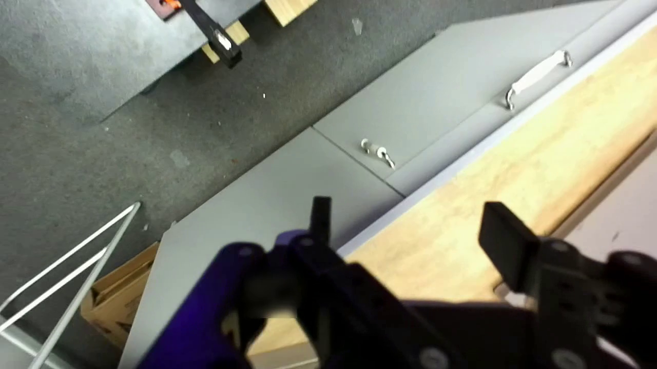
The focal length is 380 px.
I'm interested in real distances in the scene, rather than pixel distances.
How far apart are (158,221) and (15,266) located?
57.4cm

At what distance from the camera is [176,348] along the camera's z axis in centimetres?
7.8

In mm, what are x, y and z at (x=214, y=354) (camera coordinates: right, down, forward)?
(-24, 35, 77)

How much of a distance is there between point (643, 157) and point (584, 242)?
0.701 feet

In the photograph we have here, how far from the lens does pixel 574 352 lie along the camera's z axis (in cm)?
7.0

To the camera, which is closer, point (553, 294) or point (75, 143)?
point (553, 294)

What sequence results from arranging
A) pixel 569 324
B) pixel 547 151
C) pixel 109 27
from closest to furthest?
pixel 569 324, pixel 109 27, pixel 547 151

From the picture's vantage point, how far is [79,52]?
490mm

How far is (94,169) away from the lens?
1.533 m

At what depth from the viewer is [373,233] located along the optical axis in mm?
703

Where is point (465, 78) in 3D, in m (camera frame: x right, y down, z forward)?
(0.351, -0.281, 0.984)

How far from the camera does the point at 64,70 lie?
0.492 m

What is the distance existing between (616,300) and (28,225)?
1924mm

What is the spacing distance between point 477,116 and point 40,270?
1798 millimetres

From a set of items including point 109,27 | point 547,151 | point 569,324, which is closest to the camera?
point 569,324

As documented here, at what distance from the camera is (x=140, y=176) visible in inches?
62.76

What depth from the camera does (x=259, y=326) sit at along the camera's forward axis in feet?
0.379

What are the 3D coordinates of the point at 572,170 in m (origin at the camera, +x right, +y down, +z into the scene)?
(0.495, -0.031, 0.774)

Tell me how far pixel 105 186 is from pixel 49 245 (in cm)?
33.8

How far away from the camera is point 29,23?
470mm

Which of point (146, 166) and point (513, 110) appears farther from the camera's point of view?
point (146, 166)

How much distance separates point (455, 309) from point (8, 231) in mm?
1937

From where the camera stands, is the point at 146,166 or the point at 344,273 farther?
the point at 146,166
